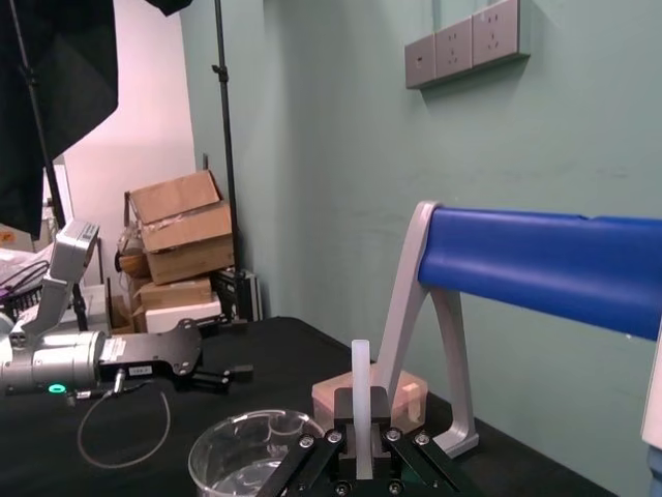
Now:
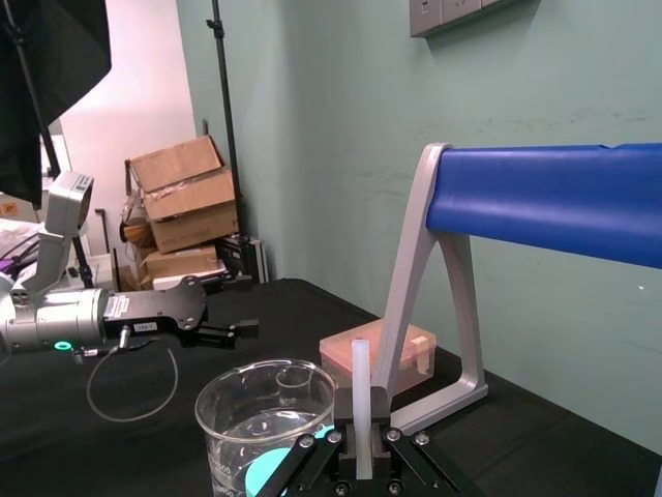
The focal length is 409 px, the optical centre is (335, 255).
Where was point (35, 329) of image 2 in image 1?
[30, 372]
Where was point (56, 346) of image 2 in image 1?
[50, 389]
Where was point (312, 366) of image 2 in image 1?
[305, 417]
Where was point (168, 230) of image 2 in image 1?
[163, 262]
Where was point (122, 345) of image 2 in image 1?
[117, 389]
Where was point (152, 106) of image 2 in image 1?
[154, 139]
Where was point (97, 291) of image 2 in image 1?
[95, 334]
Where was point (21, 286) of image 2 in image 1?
[20, 329]
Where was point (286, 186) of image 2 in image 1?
[282, 223]
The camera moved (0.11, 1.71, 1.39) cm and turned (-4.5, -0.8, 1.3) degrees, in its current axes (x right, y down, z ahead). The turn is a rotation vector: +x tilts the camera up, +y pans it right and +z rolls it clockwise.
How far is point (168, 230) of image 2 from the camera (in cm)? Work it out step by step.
Same point in image 1: (163, 262)
Lens distortion: small
Corrected for the turn = (163, 262) rotated by (4.5, 0.8, -1.3) degrees = (169, 234)
Shift in y = 234 − 230 = 4 px, too small to triangulate
Depth by eye ≈ 177.1 cm
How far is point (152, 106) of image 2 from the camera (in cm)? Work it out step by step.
Same point in image 1: (154, 139)
Lens distortion: small
Corrected for the turn = (154, 139) rotated by (4.5, 0.8, -1.3) degrees = (153, 108)
Shift in y = 108 − 106 = 2 px, too small to triangulate
Depth by eye ≈ 238.3 cm
